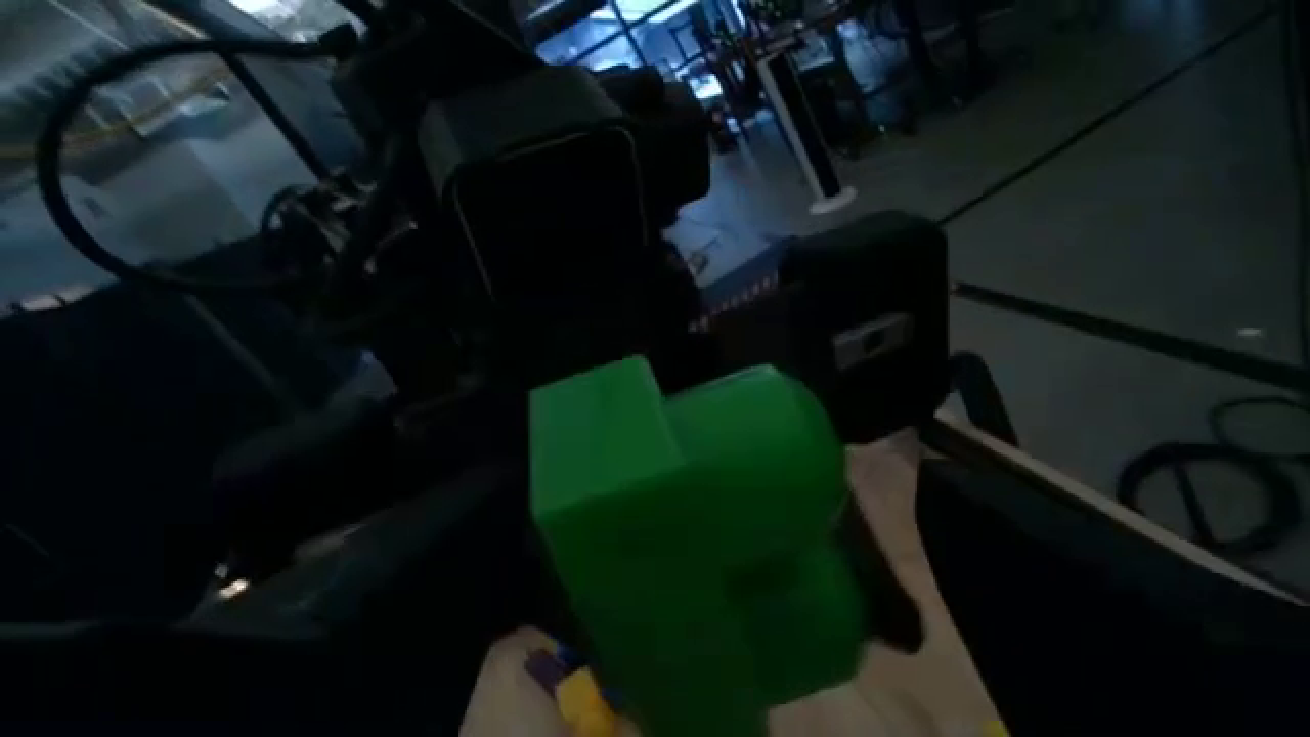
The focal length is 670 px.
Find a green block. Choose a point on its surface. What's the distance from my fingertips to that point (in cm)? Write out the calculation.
Where the fingertips would meet: pixel (726, 487), depth: about 10.9 cm
Green block: pixel (688, 482), depth: about 8.1 cm
Forward = object depth - fingertip depth = 8.1 - 10.9 = -2.8 cm
Right of the fingertips: about -0.7 cm
Down from the fingertips: about -0.5 cm
Straight-line distance = sqrt(forward^2 + right^2 + down^2) = sqrt((-2.8)^2 + (-0.7)^2 + (-0.5)^2) = 2.9 cm
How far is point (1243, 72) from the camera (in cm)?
280.3
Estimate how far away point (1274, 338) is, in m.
1.587
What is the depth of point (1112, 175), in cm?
265.8
